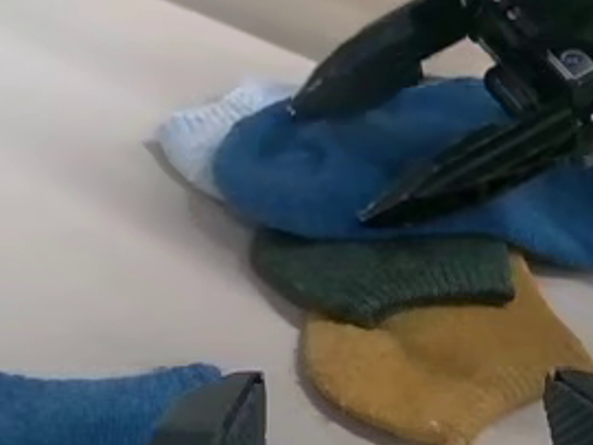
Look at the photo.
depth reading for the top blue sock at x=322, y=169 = 12.0 in
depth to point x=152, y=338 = 9.5 in
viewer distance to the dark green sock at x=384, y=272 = 10.9 in
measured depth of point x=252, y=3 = 18.0 in
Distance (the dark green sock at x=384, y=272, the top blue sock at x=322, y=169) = 1.9 in
